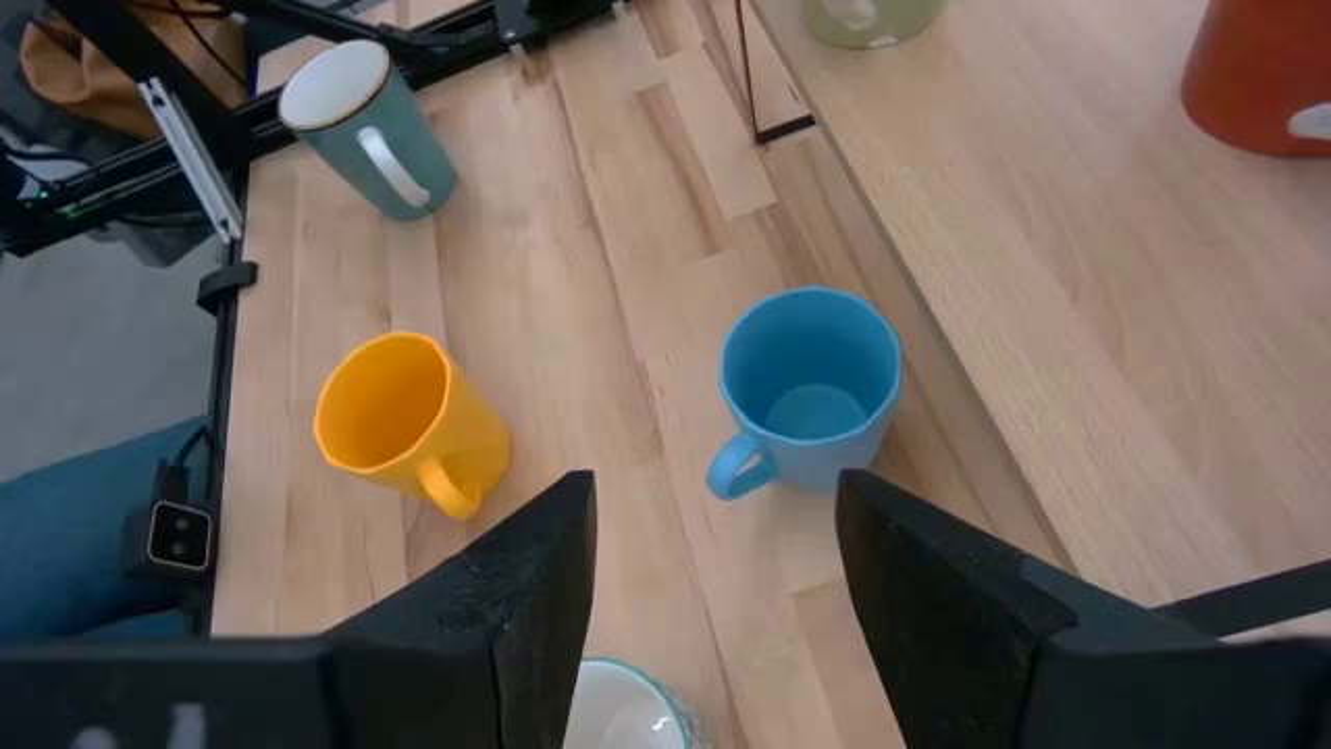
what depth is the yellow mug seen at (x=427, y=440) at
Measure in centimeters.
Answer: 36.7 cm
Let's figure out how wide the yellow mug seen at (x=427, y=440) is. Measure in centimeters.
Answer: 8.2 cm
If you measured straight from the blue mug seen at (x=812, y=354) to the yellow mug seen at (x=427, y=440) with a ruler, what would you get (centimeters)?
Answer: 22.0 cm
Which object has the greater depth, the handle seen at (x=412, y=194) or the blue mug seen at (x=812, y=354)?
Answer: The handle
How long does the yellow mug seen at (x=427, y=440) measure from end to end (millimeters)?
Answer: 119 mm
